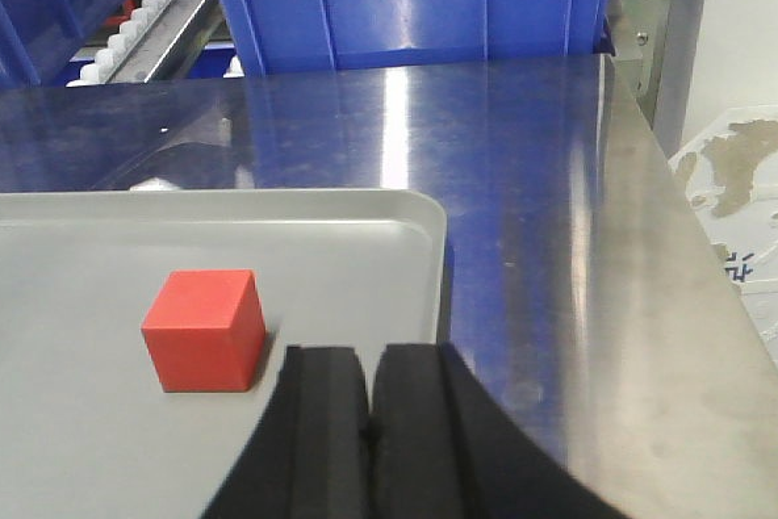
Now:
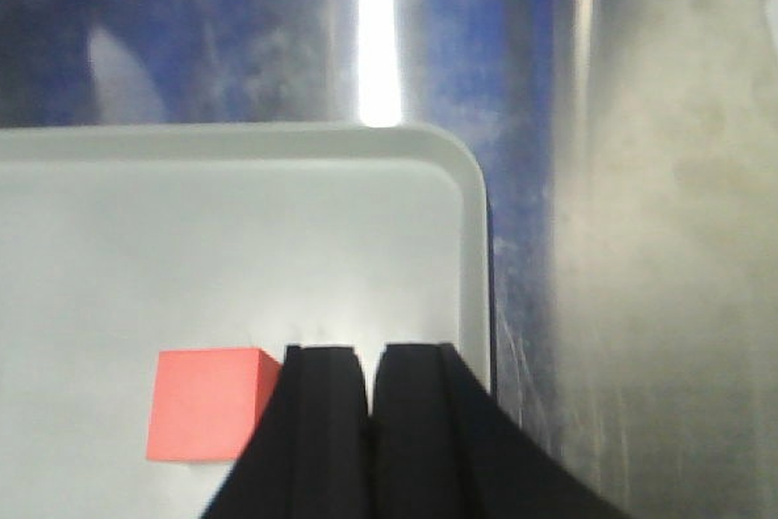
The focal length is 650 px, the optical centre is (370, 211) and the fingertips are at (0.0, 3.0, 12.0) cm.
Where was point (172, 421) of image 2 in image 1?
[171, 307]
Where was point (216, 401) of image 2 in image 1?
[209, 298]
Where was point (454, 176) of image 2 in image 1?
[428, 230]
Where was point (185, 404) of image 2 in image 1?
[186, 298]
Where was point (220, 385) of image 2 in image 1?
[216, 291]
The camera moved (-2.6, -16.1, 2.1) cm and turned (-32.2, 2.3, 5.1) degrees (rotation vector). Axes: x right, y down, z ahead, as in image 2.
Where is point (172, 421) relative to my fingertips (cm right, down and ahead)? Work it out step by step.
Match in image 1: (171, 307)
Lens distortion: small
Without the rotation = (171, 307) rotated by (32.2, -2.3, -5.1) degrees = (118, -55)
Shift in y = -55 − 421 = -476 px
Pixels from centre = -55 − 211 = -266 px
Depth = (focal length × move down − pixels from centre × move ahead) / shift = (650 × (-16.1) − (-266) × 2.1) / (-476) = (-10465 − (-558.6)) / (-476) = -9906.4 / (-476) = 20.8 cm
Right of the camera = (x − centre x) × depth / focal length = (172 − 370) × 20.8 / 650 = -6.3 cm
Down from the camera = (y − centre y) × depth / focal length = (421 − 211) × 20.8 / 650 = 6.7 cm
Offset = (right, down, depth) − fingertips = (-6.3, 6.7, 20.8) − (0.0, 3.0, 12.0) = (-6.3, 3.7, 8.8) cm
Would the fingertips close on that exact spot? no
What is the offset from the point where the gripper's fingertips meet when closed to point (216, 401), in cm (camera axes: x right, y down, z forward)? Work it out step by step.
Match in image 1: (209, 298)
Lens distortion: small
Without the rotation = (209, 298) rotated by (32.2, -2.3, -5.1) degrees = (157, -69)
Shift in y = -69 − 401 = -470 px
Pixels from centre = -69 − 211 = -280 px
Depth = (focal length × move down − pixels from centre × move ahead) / shift = (650 × (-16.1) − (-280) × 2.1) / (-470) = (-10465 − (-588)) / (-470) = -9877 / (-470) = 21.0 cm
Right of the camera = (x − centre x) × depth / focal length = (216 − 370) × 21.0 / 650 = -5.0 cm
Down from the camera = (y − centre y) × depth / focal length = (401 − 211) × 21.0 / 650 = 6.1 cm
Offset = (right, down, depth) − fingertips = (-5.0, 6.1, 21.0) − (0.0, 3.0, 12.0) = (-5.0, 3.1, 9.0) cm
Would the fingertips close on that exact spot? no
